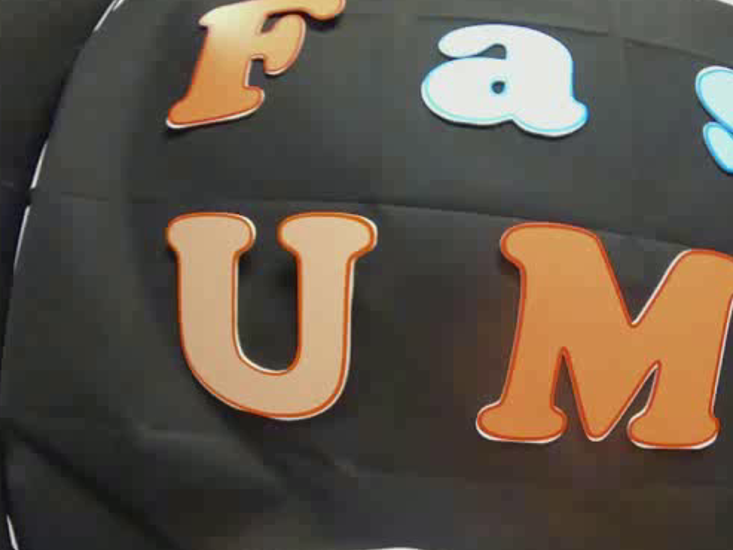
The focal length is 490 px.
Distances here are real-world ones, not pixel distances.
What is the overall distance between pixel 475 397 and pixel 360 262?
25.3 cm

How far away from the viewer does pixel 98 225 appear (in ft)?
2.242

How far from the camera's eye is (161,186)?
70.3 centimetres

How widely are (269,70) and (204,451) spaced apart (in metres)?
0.689

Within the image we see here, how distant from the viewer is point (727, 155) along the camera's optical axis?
1.885 feet

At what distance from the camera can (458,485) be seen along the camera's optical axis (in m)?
0.592

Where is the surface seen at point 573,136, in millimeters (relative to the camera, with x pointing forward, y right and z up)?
(621, 290, 240)

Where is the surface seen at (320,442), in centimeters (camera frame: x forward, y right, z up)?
(63.2, -6.9, -26.6)

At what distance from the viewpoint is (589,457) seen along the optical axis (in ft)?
1.828

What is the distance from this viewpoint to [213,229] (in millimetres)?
672

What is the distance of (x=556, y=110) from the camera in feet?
2.072

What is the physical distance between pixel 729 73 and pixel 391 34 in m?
0.591

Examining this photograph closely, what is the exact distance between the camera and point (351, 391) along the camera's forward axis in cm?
62.3

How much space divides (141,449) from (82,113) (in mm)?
664

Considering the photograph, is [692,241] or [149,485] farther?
[149,485]

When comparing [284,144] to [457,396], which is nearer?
[457,396]

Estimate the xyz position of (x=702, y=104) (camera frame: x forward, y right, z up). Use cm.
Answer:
(60.2, 53.7, 35.3)

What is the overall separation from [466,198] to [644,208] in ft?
0.850

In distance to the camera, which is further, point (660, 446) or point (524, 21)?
point (524, 21)

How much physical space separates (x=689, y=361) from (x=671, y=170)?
12.75 inches

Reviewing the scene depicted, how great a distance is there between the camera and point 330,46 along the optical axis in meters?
0.693
